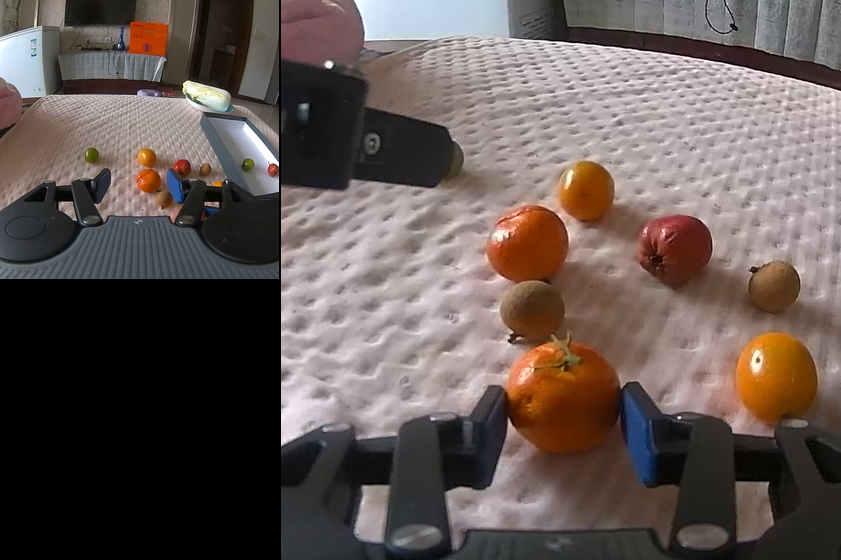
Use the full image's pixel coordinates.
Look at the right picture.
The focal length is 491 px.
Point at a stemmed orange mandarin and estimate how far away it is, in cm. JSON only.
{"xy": [562, 395], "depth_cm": 13.5}
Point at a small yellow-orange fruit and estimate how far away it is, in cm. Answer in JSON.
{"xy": [585, 190], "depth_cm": 26.3}
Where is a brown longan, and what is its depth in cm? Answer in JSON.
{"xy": [531, 309], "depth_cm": 20.1}
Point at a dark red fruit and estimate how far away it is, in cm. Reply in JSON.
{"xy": [676, 249], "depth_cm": 21.7}
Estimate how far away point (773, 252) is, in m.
0.251
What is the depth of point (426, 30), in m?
1.829
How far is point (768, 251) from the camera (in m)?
0.251
